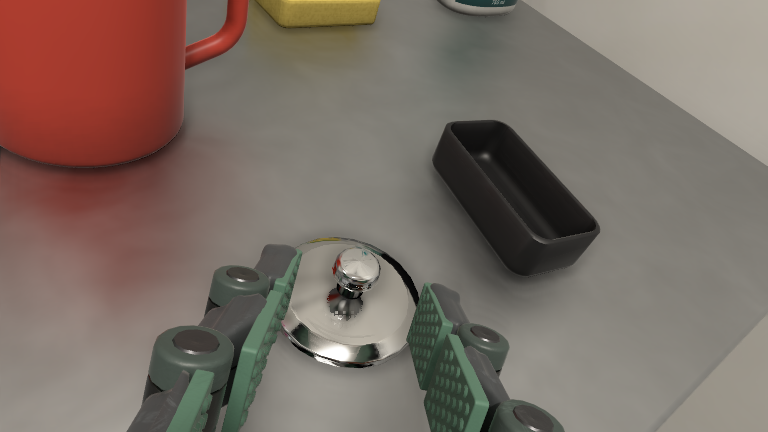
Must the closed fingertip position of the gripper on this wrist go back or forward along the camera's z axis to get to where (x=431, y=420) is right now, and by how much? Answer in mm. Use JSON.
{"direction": "back", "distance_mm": 27}

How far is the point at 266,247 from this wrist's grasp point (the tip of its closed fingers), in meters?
0.039

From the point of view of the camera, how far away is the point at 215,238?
232 millimetres

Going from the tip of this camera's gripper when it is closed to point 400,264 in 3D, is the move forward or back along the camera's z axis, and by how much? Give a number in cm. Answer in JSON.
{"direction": "forward", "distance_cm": 7.9}

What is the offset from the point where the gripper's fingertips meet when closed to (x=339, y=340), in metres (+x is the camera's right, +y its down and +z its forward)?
(-0.009, 0.015, 0.037)

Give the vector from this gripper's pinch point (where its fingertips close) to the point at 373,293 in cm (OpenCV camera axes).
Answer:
(0.5, 0.0, 5.8)

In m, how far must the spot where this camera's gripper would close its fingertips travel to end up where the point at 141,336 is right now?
0.085

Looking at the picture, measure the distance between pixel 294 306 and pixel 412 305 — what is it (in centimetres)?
5.3

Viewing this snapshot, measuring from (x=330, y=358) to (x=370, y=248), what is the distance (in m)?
0.063

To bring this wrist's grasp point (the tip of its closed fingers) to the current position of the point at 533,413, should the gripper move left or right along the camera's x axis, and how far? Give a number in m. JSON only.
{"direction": "right", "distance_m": 0.043}

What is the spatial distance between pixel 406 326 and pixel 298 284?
5.0 centimetres

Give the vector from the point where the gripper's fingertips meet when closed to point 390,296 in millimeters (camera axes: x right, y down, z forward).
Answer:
(12, 1, 60)

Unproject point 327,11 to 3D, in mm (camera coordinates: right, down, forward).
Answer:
(-45, -162, 405)

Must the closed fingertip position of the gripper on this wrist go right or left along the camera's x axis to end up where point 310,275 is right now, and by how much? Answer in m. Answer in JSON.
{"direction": "left", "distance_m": 0.023}

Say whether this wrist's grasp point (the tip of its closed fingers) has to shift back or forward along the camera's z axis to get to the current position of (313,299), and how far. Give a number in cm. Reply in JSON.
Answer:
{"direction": "forward", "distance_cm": 4.7}

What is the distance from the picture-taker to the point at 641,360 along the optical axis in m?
0.251

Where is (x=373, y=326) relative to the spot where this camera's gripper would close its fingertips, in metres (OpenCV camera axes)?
(0.005, 0.012, 0.046)

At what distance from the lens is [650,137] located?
43.6 centimetres

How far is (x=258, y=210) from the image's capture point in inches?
9.92

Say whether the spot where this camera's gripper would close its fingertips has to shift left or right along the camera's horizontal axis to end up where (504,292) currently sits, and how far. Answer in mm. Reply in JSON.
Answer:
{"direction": "right", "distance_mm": 70}
